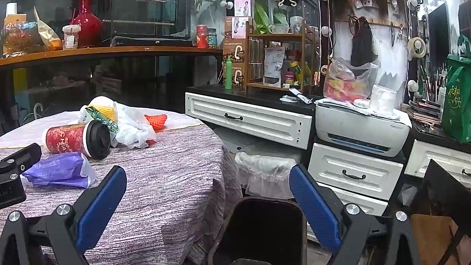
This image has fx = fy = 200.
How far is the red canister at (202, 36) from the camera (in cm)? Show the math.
Real size: about 16.3 cm
Endpoints: (202, 24), (202, 48)
Apparent size = 48 - 24 = 24 px
Depth = focal length * real size / apparent size = 200 * 16.3 / 24 = 135.8 cm
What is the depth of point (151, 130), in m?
0.492
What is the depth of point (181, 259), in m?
0.260
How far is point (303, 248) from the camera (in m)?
0.334
